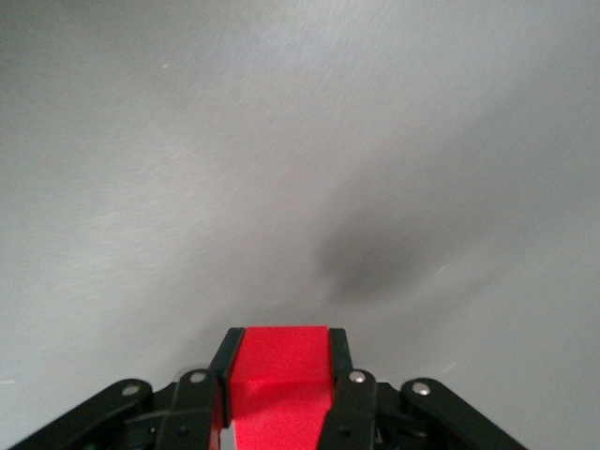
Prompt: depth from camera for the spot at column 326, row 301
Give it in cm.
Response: The depth is 21 centimetres.

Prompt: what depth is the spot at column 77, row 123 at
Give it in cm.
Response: Looks like 19 centimetres.

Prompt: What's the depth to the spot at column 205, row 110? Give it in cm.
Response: It's roughly 19 centimetres from the lens.

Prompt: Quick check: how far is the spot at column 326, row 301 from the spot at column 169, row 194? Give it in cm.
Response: The distance is about 11 centimetres.

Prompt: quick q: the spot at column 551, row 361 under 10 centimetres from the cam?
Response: No.

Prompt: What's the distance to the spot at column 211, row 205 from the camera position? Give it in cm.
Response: Roughly 20 centimetres from the viewpoint.

